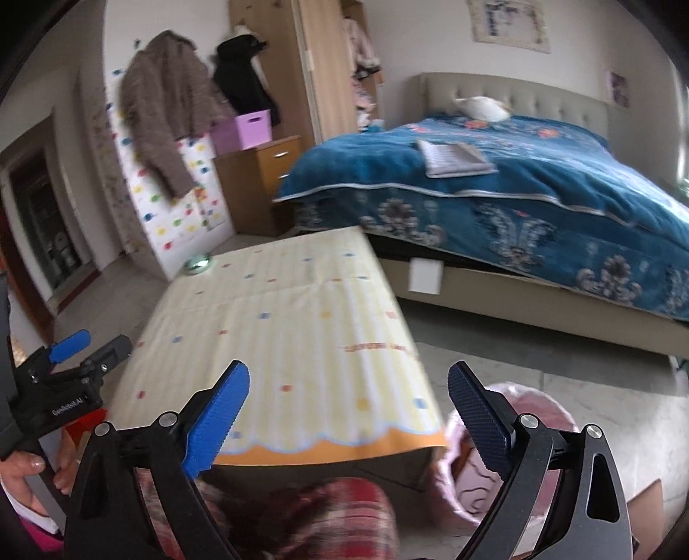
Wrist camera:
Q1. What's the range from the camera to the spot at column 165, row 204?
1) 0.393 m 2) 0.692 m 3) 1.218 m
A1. 3

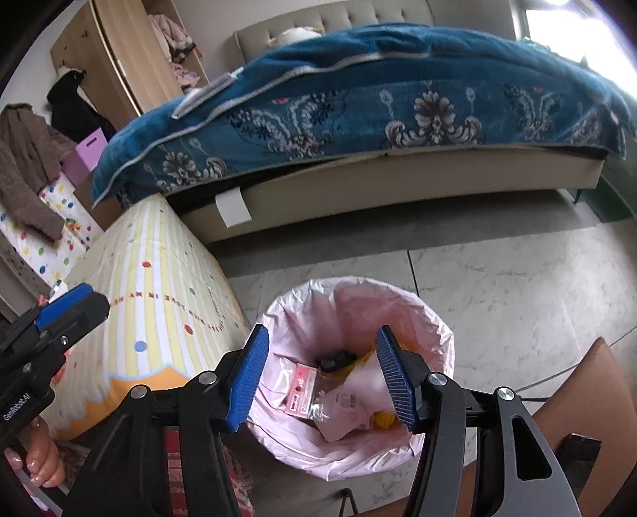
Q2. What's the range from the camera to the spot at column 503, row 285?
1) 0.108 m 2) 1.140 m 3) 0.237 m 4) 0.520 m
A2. 4

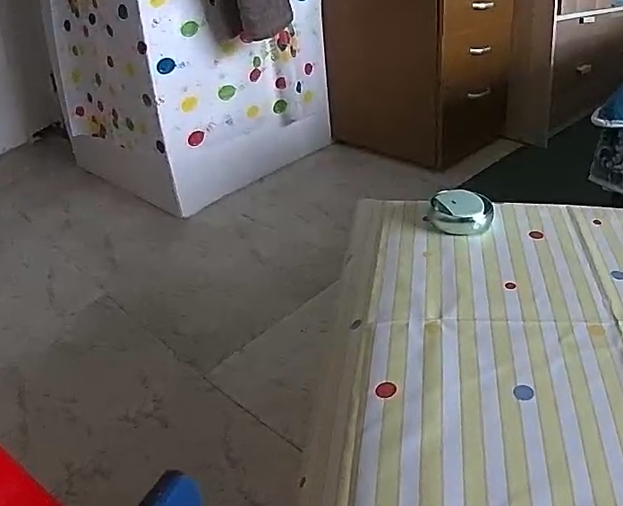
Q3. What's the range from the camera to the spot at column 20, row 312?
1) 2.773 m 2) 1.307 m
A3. 2

